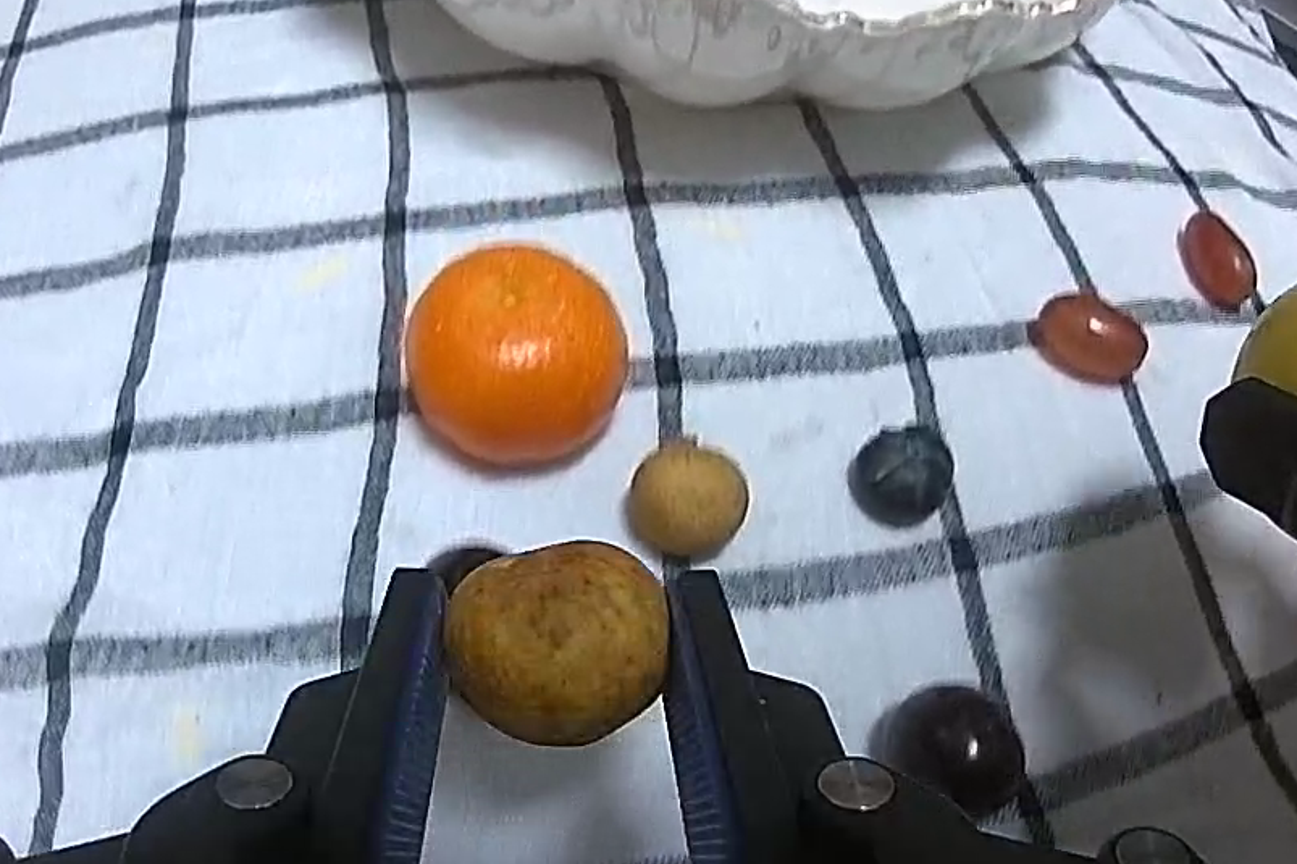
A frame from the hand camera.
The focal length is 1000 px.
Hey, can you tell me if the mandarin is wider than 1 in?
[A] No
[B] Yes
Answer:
B
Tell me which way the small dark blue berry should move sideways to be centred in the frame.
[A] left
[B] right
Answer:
A
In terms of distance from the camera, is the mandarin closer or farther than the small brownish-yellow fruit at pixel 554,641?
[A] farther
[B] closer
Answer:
A
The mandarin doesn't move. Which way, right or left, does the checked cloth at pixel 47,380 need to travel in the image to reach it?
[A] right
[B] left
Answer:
A
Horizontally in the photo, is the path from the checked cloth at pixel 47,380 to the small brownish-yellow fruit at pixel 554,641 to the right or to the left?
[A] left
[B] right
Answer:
B
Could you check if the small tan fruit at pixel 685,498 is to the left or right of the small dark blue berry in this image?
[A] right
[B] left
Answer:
B
